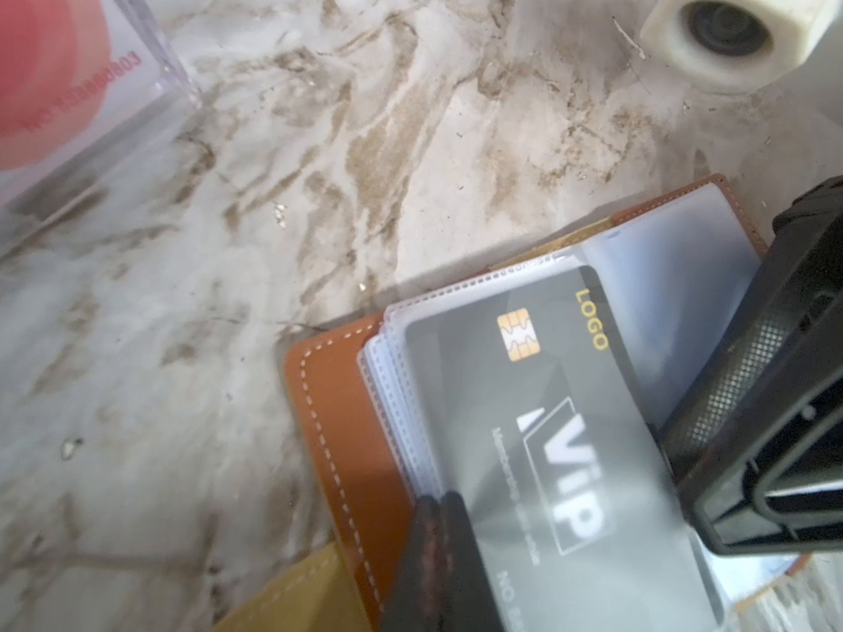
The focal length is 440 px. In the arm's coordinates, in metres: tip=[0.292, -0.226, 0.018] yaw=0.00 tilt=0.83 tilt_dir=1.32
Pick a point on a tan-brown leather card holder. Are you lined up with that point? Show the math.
Tan-brown leather card holder: at (337, 405)
Spot straight below the gripper: (423, 520)
Error right in the picture: about -0.021 m
Error up in the picture: about 0.024 m
Picture right, in the arm's axes = (cos(yaw), sin(yaw)) = (cos(0.00), sin(0.00)) = (1.000, 0.000)
Picture up, in the arm's axes = (-sin(yaw), cos(yaw)) = (0.000, 1.000)
Move = error right * picture right + error up * picture up = -0.021 * (1.000, 0.000) + 0.024 * (0.000, 1.000) = (-0.021, 0.024) m
Goal = tip + move = (0.292, -0.226) + (-0.021, 0.024) = (0.271, -0.202) m
Distance to move = sqrt((-0.021)^2 + 0.024^2) = 0.032 m
Lined up (within 0.02 m)? 0.032 >= 0.02, so no
